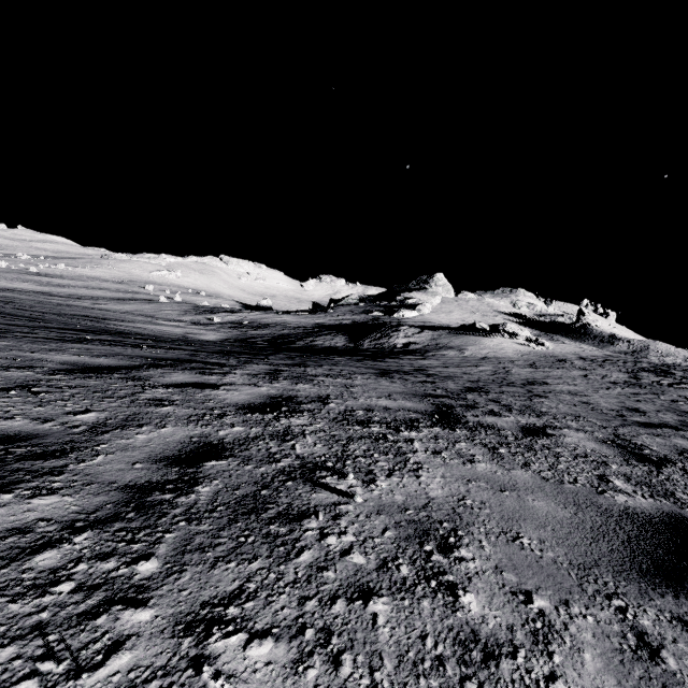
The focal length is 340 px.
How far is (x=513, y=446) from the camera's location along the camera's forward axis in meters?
3.42

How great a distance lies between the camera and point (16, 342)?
490cm

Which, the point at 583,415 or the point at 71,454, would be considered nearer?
the point at 71,454

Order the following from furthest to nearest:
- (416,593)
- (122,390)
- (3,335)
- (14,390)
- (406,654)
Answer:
(3,335) > (122,390) > (14,390) > (416,593) > (406,654)

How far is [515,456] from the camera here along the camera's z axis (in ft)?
10.2

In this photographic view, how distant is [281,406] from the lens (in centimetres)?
357

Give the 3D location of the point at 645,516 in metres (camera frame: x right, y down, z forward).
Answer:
(1.93, 1.11, 2.21)

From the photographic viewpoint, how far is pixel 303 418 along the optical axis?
326 cm

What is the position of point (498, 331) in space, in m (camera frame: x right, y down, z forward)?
(13.75, -1.10, 30.67)

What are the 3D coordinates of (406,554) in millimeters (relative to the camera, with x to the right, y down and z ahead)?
(263, 878, 1438)

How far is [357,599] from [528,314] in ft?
266

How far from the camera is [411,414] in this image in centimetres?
418

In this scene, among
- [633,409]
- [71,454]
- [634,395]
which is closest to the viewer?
[71,454]

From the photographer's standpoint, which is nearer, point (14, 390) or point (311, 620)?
point (311, 620)

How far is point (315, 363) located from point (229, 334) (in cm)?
2231

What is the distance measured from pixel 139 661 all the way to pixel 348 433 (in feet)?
7.28

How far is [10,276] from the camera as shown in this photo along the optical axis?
59938 millimetres

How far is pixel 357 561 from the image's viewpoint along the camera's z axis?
1342 mm

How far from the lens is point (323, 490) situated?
74.1 inches

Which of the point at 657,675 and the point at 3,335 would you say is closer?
the point at 657,675

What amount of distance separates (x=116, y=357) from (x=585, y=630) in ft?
18.2

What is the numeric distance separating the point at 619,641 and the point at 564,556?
466 mm

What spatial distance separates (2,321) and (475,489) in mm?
10640
